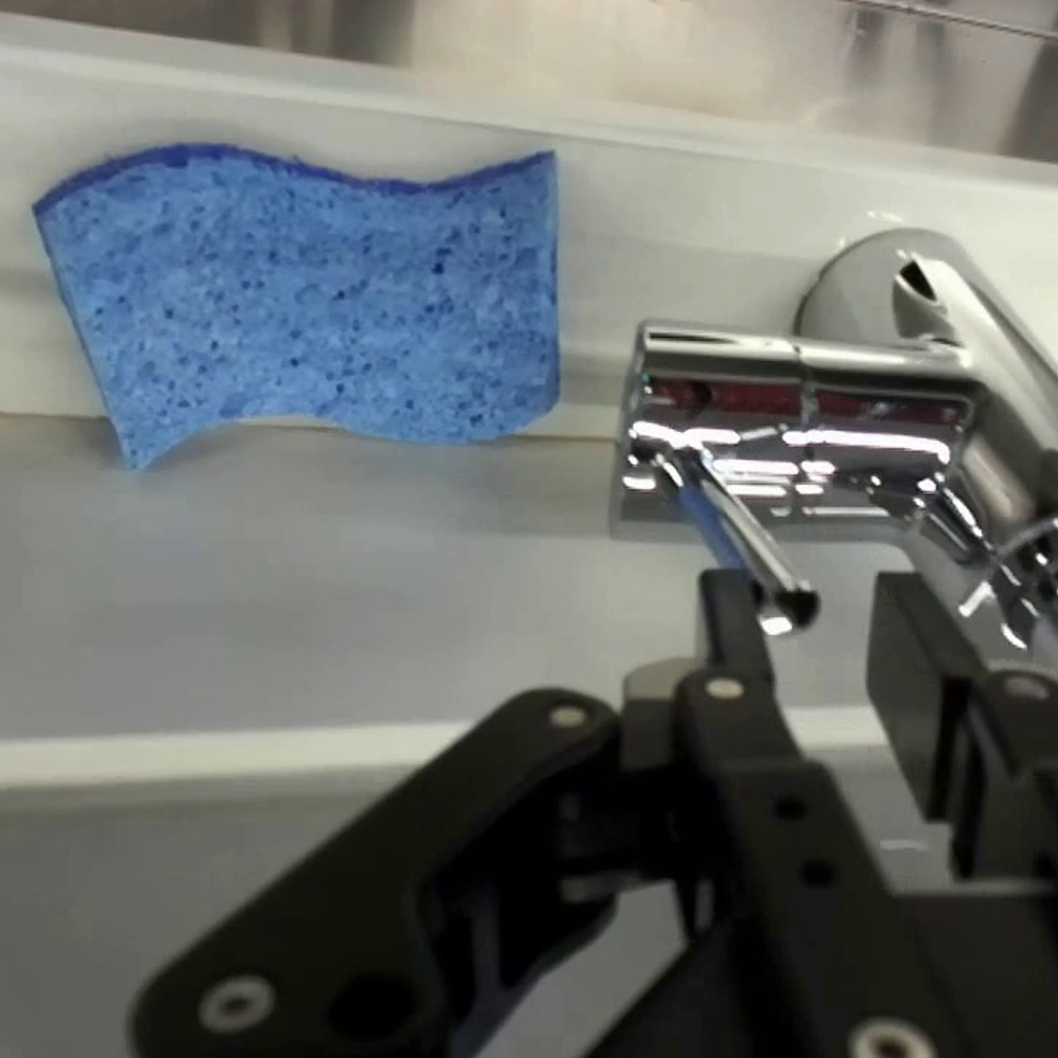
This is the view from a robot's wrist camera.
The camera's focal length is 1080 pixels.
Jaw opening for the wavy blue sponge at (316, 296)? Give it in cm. 6.1 cm
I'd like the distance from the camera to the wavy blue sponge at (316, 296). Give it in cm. 24.3 cm
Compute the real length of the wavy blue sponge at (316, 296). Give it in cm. 10.5 cm
